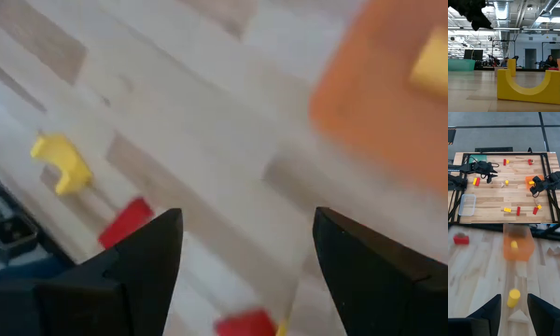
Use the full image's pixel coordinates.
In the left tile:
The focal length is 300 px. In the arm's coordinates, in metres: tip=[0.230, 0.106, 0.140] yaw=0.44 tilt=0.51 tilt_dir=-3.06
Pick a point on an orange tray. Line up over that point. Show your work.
Orange tray: pixel (404, 140)
Spot straight below the gripper: (323, 161)
Offset right in the image ~ 0.054 m
Offset up in the image ~ 0.019 m
Image right, in the arm's axes = (cos(yaw), sin(yaw)) = (cos(0.44), sin(0.44)) = (0.905, 0.426)
Image up, in the arm's axes = (-sin(yaw), cos(yaw)) = (-0.426, 0.905)
Move = offset right * image right + offset up * image up = 0.054 * (0.905, 0.426) + 0.019 * (-0.426, 0.905) = (0.041, 0.040) m
Target = tip + move = (0.230, 0.106) + (0.041, 0.040) = (0.271, 0.146) m
Distance to move = sqrt(0.041**2 + 0.040**2) = 0.057 m
Lined up before moving (within 0.02 m)? 0.057 >= 0.02, so no
